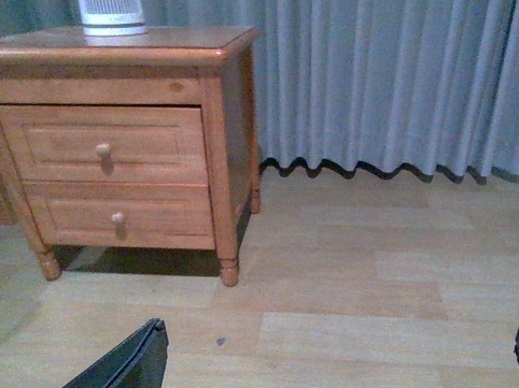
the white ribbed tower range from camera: 85 cm.
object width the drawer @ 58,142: 14 cm.
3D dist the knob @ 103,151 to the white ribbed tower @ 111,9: 30 cm.
